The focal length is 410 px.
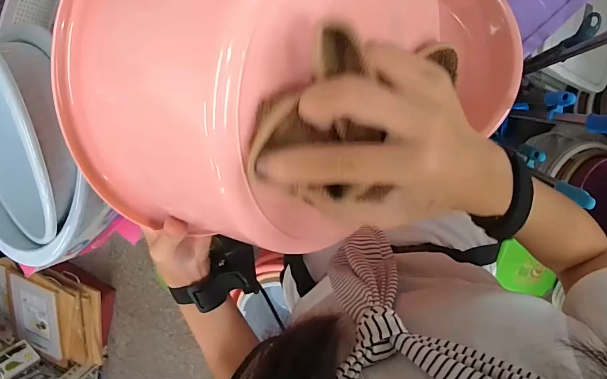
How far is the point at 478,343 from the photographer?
246mm

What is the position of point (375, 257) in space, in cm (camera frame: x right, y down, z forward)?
(7.2, 7.0, 40.2)

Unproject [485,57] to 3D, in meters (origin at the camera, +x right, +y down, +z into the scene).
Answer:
(0.299, -0.198, 0.590)

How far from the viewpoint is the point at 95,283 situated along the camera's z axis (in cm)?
148.4

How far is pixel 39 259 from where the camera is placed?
561 mm

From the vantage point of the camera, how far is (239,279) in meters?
0.390

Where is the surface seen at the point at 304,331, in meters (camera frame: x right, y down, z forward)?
(0.002, 0.107, 0.292)

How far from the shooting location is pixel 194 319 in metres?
0.407

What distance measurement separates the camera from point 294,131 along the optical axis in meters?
0.208

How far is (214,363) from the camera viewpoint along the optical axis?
42.5 cm

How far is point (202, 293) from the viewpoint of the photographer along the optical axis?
38.8 centimetres

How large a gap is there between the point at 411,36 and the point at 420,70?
0.115m

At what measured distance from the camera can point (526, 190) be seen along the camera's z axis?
0.256m
